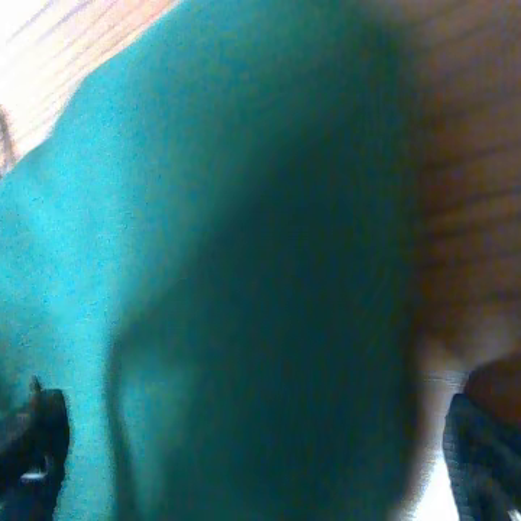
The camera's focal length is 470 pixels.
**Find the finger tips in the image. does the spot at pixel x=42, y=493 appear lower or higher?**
lower

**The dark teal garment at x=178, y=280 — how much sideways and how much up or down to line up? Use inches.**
0.8 in to the left, 0.7 in up

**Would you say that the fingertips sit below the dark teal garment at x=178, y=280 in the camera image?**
yes

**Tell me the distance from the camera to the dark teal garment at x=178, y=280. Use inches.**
4.7 in

